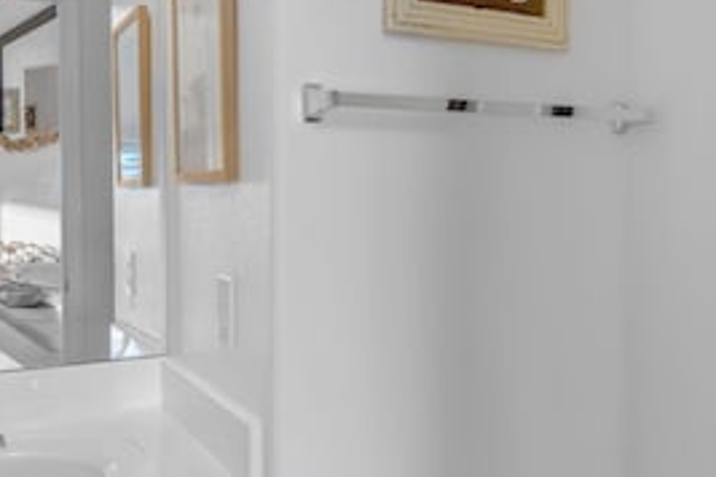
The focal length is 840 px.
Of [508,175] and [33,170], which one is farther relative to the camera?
[33,170]

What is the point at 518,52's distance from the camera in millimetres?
1389

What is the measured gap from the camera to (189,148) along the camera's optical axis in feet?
5.01

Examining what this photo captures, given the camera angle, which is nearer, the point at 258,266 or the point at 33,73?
the point at 258,266

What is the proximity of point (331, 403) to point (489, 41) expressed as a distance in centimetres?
63

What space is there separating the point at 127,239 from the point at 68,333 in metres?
0.22

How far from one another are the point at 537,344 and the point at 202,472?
23.2 inches

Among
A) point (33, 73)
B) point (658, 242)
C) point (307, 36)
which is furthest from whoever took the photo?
point (33, 73)

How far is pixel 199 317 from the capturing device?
154 cm

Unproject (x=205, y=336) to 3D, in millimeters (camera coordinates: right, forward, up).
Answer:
(-274, 1513, -174)

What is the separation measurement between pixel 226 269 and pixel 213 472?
1.08 feet

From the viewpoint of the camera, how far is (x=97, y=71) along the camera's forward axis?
1748 mm

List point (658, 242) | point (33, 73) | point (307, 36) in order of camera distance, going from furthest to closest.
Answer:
1. point (33, 73)
2. point (658, 242)
3. point (307, 36)

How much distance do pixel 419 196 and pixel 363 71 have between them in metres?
0.21

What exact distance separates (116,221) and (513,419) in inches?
35.9

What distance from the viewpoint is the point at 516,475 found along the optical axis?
4.62ft

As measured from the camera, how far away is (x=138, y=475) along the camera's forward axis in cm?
136

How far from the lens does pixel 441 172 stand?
52.2 inches

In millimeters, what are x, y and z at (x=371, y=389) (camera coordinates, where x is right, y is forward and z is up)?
(21, 1290, -230)

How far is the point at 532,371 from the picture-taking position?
1.41 metres

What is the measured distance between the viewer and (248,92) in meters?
1.31

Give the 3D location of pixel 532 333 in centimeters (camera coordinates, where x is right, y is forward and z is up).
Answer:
(29, 141, -16)
